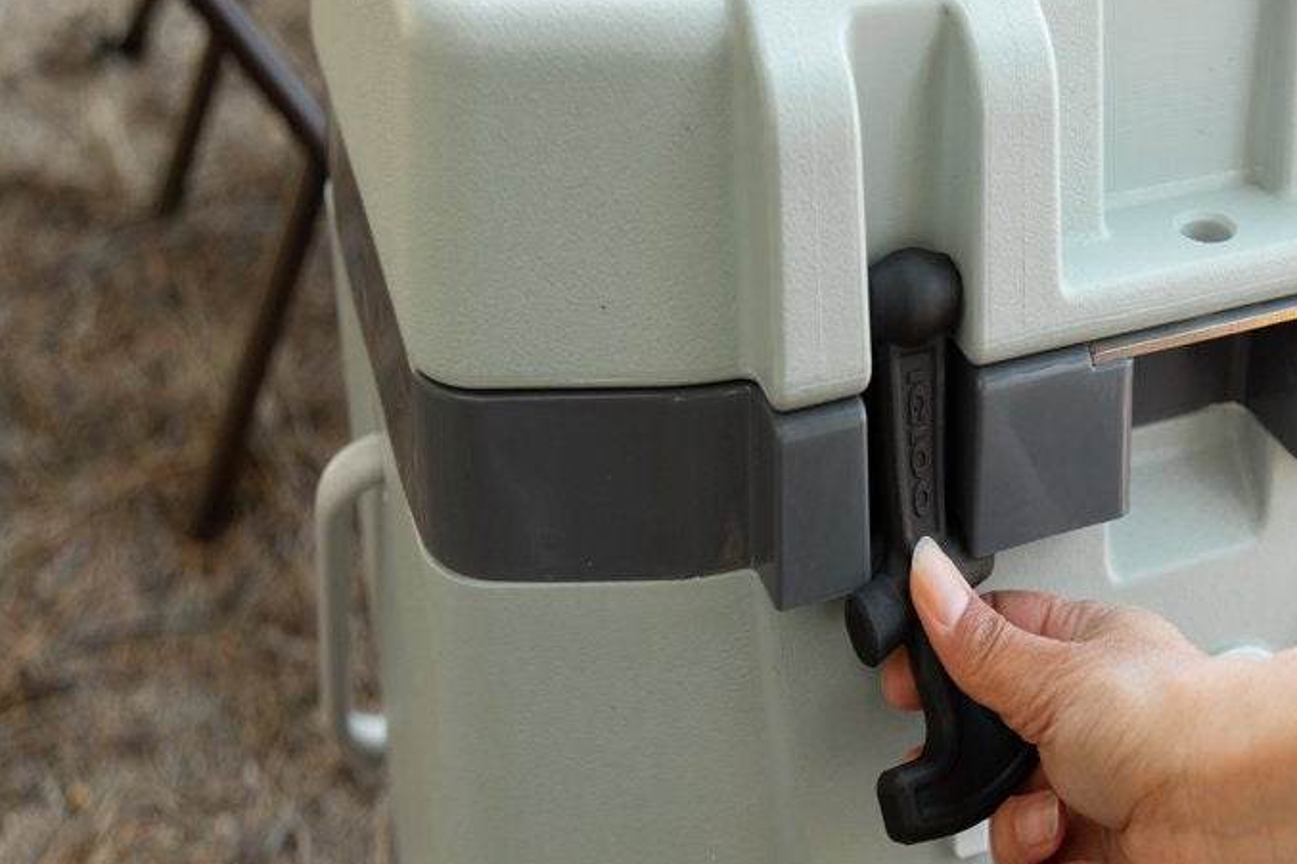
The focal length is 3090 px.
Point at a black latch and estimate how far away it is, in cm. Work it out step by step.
Pixel: (899, 525)
Opposite edges: (899, 255), (945, 830)
Size in pixels = √((945 − 899)² + (830 − 255)²) = 577 px
Actual size ≈ 14.0 cm
Depth = focal length × actual size ÷ size in pixels = 3090 × 14.0 ÷ 577 = 75.0 cm
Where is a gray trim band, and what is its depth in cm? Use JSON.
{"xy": [1002, 422], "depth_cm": 73.9}
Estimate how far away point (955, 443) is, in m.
0.75
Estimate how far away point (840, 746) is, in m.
0.78
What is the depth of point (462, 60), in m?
0.69
